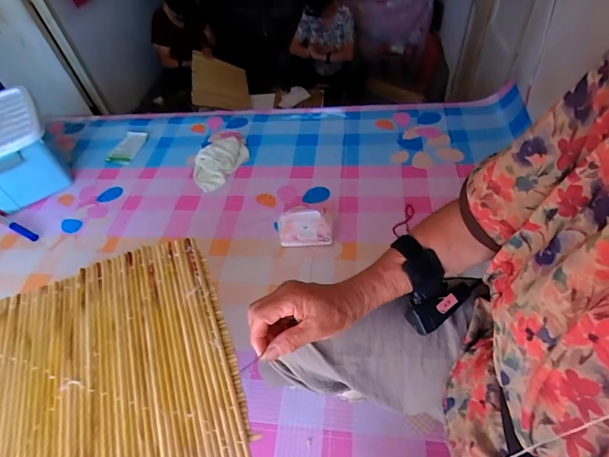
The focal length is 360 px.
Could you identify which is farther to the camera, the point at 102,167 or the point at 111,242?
the point at 102,167

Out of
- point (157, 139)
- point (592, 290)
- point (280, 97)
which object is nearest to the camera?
point (592, 290)

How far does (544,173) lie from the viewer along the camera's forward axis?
10.70 inches

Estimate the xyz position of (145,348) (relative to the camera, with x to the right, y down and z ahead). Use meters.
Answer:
(-0.256, 0.193, 0.582)

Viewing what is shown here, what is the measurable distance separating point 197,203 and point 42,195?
531 mm

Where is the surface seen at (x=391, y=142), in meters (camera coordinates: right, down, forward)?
(0.281, -0.277, 1.165)

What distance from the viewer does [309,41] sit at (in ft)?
6.26

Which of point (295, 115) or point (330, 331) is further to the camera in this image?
point (295, 115)

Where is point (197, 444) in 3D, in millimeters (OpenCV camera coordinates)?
(-144, 291, 485)

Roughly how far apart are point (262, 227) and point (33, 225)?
28.03 inches

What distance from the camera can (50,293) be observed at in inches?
25.08

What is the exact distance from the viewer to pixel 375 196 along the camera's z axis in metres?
1.04

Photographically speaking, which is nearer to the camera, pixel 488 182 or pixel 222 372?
pixel 488 182

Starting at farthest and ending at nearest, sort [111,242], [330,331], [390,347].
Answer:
[111,242] > [390,347] > [330,331]

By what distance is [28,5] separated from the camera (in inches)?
68.67

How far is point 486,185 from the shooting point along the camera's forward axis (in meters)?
0.32

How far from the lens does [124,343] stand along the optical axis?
58.9 cm

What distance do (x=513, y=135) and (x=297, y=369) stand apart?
1.01m

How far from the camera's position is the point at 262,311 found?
0.34 m

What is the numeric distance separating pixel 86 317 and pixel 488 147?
111.4 cm

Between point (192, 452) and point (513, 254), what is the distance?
461 mm

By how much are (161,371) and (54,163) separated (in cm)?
93.0

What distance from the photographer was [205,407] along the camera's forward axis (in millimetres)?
514
